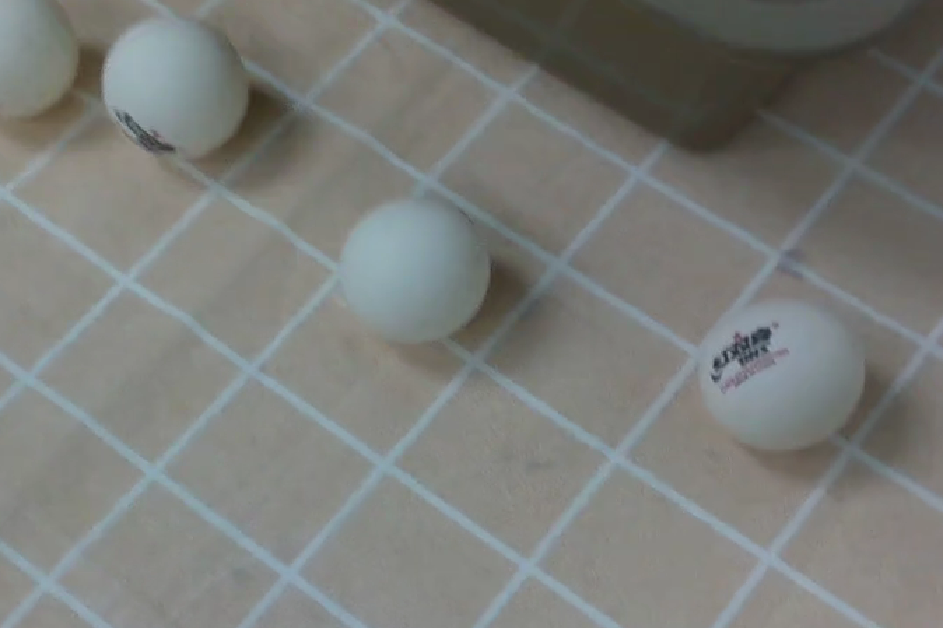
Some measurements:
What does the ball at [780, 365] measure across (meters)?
Close to 0.039 meters.

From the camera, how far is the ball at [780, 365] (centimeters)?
It's 30.9 centimeters away.

